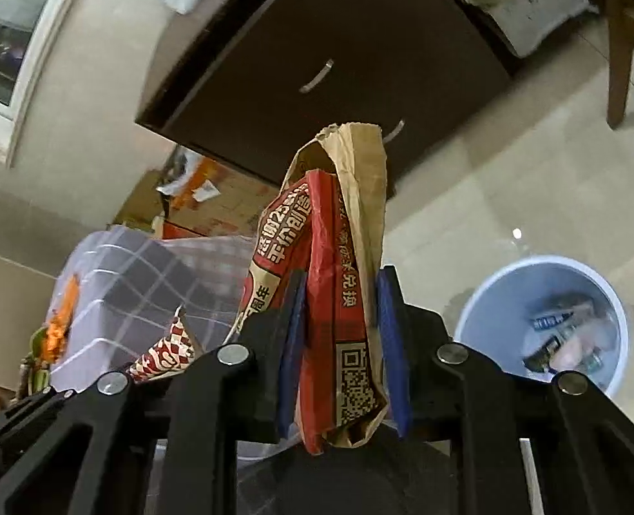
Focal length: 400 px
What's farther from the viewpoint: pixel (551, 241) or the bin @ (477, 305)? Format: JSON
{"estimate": "pixel (551, 241)"}

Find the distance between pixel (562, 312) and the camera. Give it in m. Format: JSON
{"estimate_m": 0.608}

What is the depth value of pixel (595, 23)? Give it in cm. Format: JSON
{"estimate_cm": 63.6}

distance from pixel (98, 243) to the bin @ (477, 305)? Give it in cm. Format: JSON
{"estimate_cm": 47.9}

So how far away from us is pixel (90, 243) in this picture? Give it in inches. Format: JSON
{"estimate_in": 15.5}

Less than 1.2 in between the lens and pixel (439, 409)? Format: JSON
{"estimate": false}

